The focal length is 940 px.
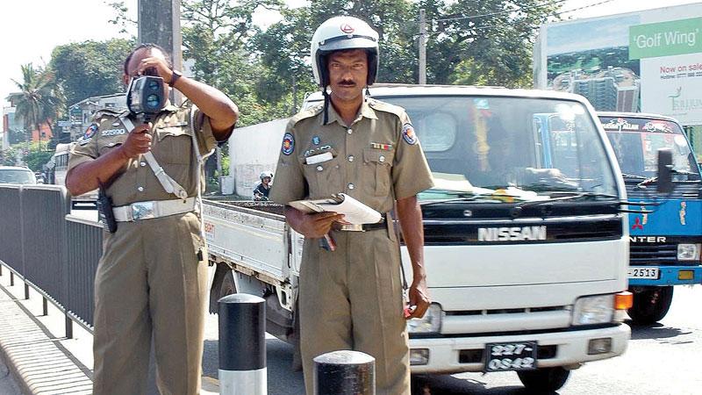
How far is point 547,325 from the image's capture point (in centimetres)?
543

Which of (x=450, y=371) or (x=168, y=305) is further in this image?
(x=450, y=371)

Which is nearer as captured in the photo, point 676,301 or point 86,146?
point 86,146

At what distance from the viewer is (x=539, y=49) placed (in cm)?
3278

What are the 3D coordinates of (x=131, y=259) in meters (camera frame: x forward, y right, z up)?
(4.00, -0.94, -0.26)

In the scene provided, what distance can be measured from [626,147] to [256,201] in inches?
153

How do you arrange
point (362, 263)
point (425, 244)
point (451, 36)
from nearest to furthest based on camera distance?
point (362, 263), point (425, 244), point (451, 36)

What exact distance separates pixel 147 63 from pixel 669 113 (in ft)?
90.8

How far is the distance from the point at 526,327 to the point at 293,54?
118ft

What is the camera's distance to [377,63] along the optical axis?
379 centimetres

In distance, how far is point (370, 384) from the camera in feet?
7.99

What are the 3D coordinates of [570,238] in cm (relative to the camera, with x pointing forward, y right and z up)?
(548, 129, -24)

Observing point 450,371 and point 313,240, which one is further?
point 450,371

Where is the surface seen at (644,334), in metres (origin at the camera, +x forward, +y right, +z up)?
(8.95, 2.81, -1.31)

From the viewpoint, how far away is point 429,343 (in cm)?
523

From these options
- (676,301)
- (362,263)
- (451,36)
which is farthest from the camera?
(451,36)

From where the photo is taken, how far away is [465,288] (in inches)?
209

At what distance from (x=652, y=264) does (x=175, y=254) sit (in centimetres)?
610

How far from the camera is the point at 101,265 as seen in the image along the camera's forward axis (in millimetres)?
4094

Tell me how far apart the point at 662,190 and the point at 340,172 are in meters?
3.37

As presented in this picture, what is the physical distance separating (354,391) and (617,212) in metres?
3.67

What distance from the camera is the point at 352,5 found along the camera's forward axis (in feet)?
126

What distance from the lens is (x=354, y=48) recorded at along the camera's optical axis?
3.67 meters
